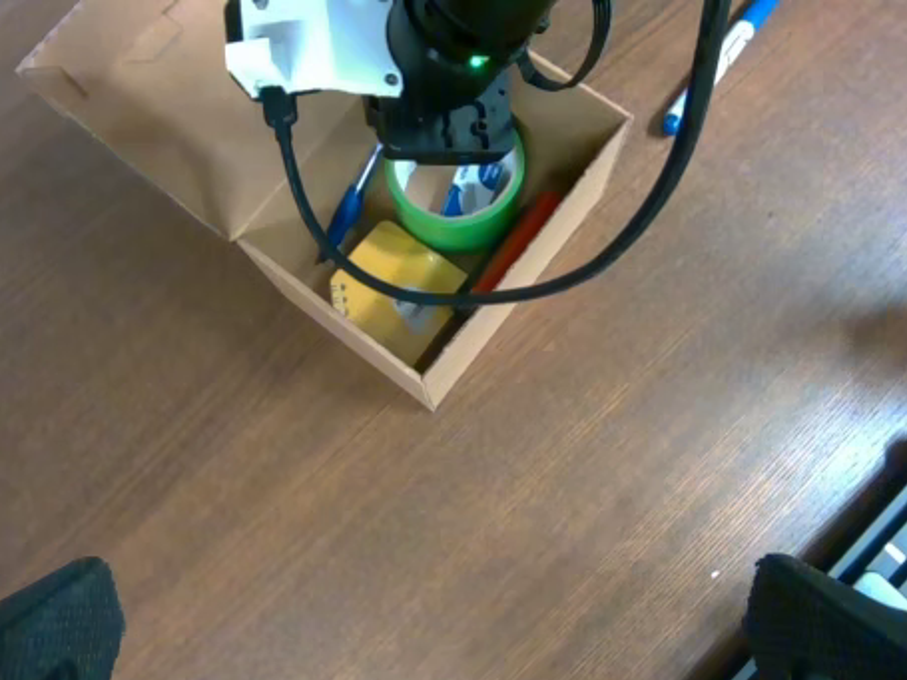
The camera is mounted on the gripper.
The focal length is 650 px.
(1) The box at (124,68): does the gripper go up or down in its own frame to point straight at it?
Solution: It's up in the gripper's frame.
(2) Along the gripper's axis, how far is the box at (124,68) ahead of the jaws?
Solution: About 33.7 cm, forward only.
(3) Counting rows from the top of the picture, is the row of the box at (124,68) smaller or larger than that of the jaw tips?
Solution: The row number is smaller for the box at (124,68).
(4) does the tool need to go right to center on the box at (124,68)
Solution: No
